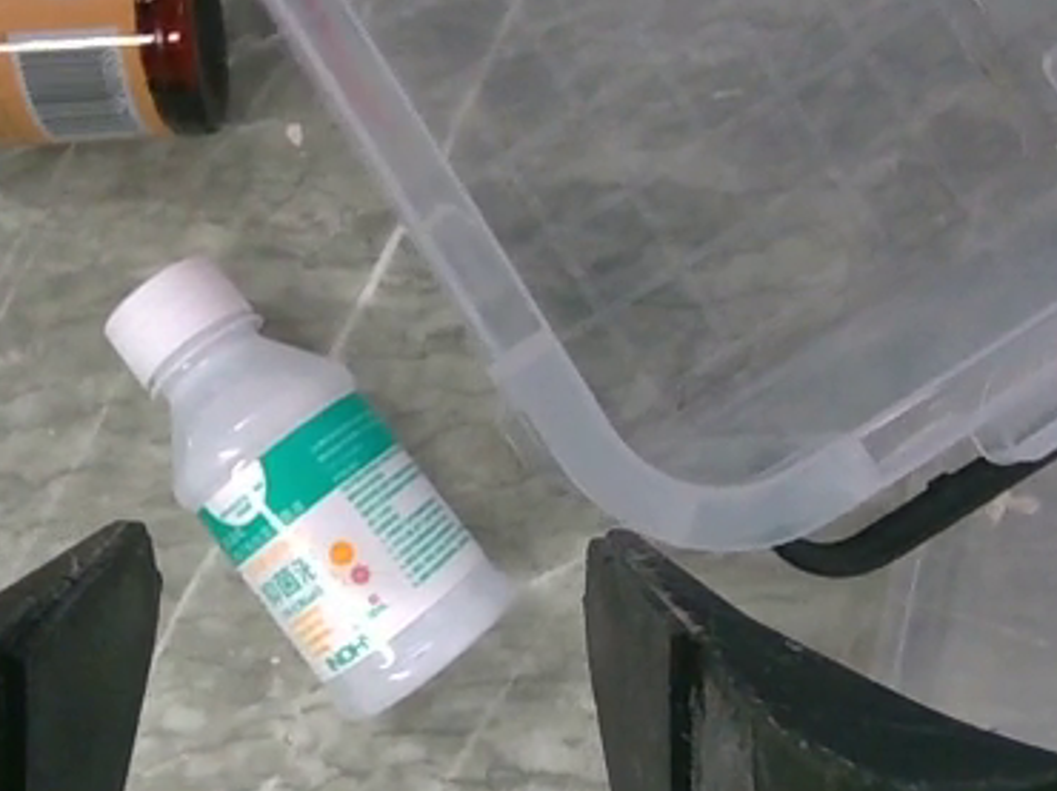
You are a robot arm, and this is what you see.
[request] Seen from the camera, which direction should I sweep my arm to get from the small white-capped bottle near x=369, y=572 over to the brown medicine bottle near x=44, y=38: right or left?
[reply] Left
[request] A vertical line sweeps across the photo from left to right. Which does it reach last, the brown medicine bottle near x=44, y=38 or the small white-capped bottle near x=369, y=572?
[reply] The small white-capped bottle
